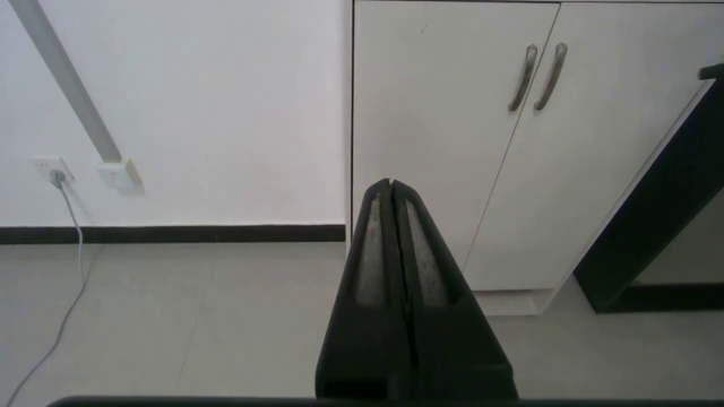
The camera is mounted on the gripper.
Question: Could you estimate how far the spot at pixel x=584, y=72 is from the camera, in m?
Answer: approximately 0.555m

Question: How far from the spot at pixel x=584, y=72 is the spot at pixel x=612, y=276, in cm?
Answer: approximately 72.2cm

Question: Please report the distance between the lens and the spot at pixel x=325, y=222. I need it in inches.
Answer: approximately 47.6in

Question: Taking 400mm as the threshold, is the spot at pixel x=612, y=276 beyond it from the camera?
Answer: yep

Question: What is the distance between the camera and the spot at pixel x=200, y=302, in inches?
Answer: approximately 43.4in

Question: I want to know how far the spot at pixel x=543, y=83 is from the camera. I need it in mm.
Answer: approximately 564mm

